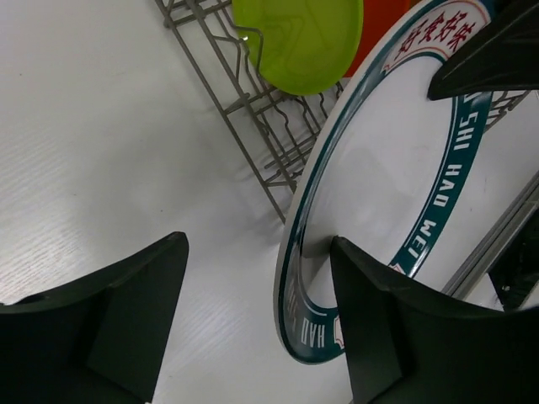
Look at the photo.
- gripper needs to avoid the white plate @ (405,178) — move left or right? Answer in JSON.
- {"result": "left"}
- Straight-line distance from the fingertips of the gripper to the lime green plate @ (312,35): greater than 40 cm? Answer in JSON.
- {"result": false}
- To end up at the rack @ (287,121), does the white plate @ (405,178) have to move farther from the camera or closer to it? Answer in JSON.
- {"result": "farther"}
- State whether the white plate @ (405,178) lies to the right or left of the rack @ (287,121) as seen in the image. Answer in JSON.
- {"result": "right"}
